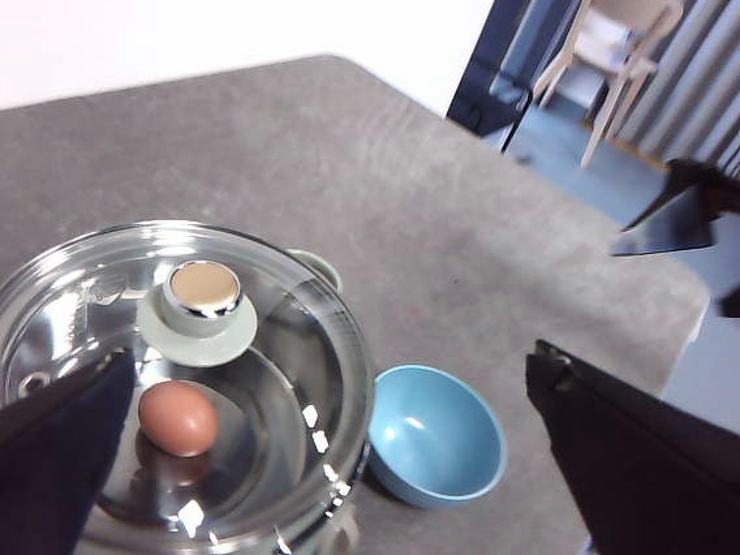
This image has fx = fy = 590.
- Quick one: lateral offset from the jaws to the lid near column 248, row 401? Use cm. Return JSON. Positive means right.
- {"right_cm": -6.8}
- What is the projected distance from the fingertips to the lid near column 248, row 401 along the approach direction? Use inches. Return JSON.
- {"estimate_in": 11.2}
